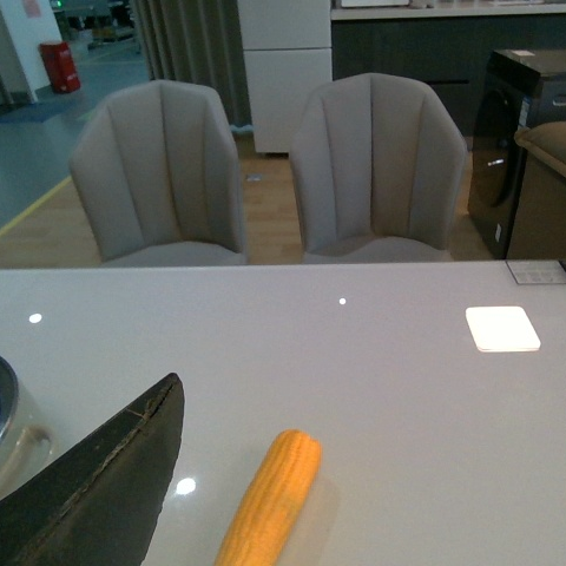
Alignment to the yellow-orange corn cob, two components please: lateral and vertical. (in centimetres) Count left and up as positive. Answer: (6.7, -27.9)
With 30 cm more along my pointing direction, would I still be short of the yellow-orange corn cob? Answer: no
